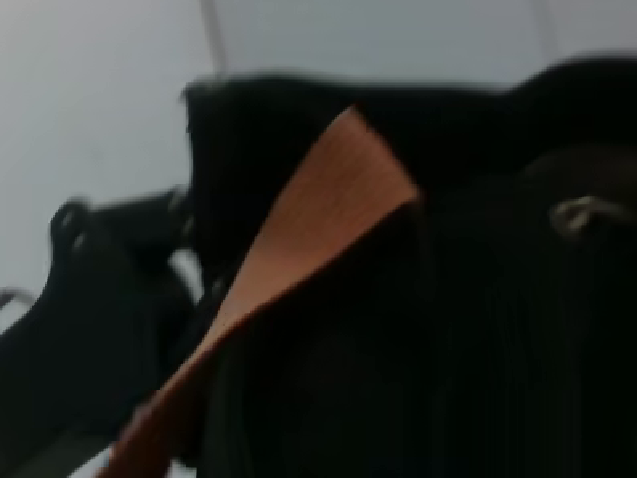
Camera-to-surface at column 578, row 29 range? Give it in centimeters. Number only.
61.9
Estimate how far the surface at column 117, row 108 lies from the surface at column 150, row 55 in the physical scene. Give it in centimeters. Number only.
6.1
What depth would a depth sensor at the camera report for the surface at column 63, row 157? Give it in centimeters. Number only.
84.0
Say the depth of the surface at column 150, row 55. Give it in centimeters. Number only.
89.1
